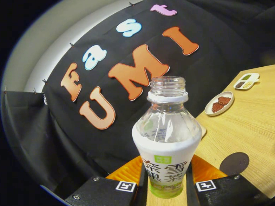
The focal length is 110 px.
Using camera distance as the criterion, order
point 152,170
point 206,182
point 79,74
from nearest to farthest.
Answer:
point 206,182, point 152,170, point 79,74

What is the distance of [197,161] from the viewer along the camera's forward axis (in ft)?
0.316

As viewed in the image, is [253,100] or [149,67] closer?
[253,100]

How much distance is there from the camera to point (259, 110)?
24.7 cm

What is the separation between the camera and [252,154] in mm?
165

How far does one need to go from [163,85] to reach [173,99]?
0.013 meters

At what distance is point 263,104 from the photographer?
9.42 inches

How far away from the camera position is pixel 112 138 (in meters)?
0.820

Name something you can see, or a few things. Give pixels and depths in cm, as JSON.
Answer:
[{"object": "wooden table", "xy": [266, 115], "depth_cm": 20.1}, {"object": "small oval dish", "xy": [219, 103], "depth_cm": 54.6}, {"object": "dark round coaster", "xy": [234, 163], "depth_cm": 19.7}, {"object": "juice bottle", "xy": [166, 140], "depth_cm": 7.2}, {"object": "little divided tray", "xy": [246, 81], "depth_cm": 44.5}]

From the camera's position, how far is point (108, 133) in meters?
0.821

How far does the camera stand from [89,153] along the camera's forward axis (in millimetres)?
858

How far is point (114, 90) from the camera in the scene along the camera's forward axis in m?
0.790

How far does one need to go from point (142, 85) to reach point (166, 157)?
70.0cm

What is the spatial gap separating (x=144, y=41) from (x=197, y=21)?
1.814 feet

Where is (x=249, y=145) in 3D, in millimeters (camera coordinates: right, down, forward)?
(323, 152, 195)

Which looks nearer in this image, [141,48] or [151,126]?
[151,126]

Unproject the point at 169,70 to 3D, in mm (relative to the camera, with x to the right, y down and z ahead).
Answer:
(208, -258, 726)

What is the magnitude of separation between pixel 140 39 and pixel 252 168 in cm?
102.3
